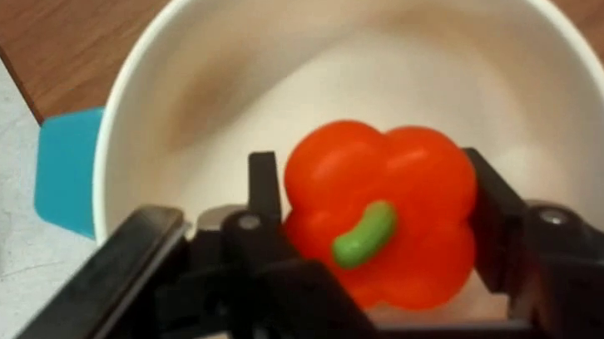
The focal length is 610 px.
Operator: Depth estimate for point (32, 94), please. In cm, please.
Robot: It's roughly 21.6cm from the lens.
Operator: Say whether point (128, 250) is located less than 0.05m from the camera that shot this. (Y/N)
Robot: N.
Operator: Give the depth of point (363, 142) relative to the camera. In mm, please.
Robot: Roughly 141mm.
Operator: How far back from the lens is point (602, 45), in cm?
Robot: Point (602, 45) sits about 18.9cm away.
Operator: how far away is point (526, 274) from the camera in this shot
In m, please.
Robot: The camera is 0.125m from point (526, 274).
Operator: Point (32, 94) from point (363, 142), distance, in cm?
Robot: About 13.8cm.
